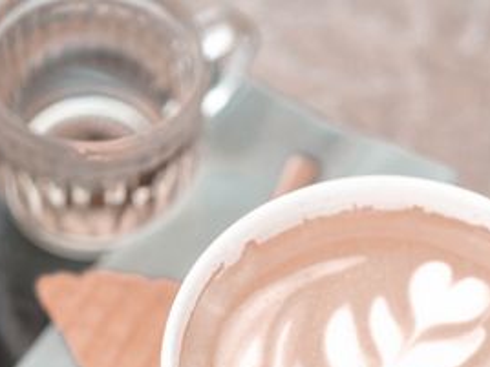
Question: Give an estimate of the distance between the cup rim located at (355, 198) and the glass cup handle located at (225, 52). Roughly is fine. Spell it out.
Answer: Nine centimetres

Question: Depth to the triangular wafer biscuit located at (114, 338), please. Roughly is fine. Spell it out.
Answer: Fifty-six centimetres

